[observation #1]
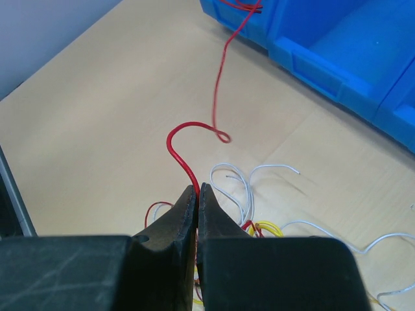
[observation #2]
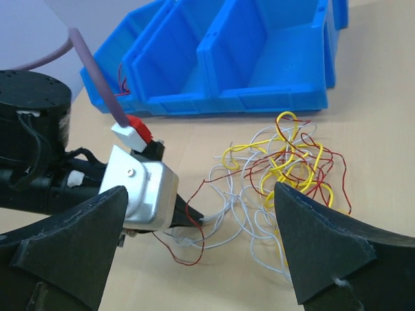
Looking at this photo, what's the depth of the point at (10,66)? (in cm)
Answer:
66.9 cm.
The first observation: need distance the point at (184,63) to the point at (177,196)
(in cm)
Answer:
22.3 cm.
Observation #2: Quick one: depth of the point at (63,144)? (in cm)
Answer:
20.6 cm.
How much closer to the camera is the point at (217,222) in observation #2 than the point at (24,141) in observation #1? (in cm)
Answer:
12.6 cm.
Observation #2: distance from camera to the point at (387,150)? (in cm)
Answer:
27.1 cm.
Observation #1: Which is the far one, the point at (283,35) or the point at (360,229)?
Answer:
The point at (283,35).
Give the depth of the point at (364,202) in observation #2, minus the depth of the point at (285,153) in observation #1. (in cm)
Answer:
-4.3 cm.
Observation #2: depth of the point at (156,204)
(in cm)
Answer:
16.2 cm.
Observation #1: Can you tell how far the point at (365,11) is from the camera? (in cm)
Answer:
34.6 cm.
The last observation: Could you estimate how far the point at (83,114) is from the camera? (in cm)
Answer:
68.2 cm.
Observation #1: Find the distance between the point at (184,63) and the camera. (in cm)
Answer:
41.2 cm.
